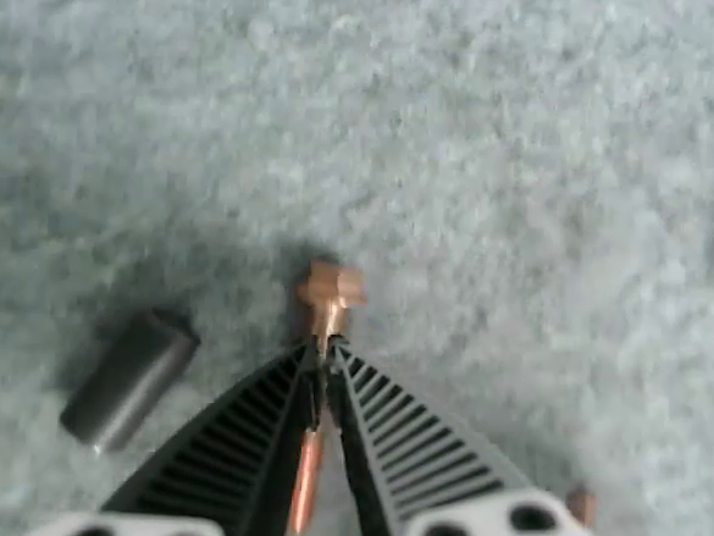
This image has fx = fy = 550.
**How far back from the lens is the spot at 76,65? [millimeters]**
133 mm

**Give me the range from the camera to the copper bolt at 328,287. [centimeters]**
14 cm

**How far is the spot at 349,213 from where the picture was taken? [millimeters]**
146 mm

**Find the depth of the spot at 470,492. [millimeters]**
79 mm

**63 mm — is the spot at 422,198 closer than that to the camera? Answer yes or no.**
no

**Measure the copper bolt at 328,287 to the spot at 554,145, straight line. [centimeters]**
8 cm

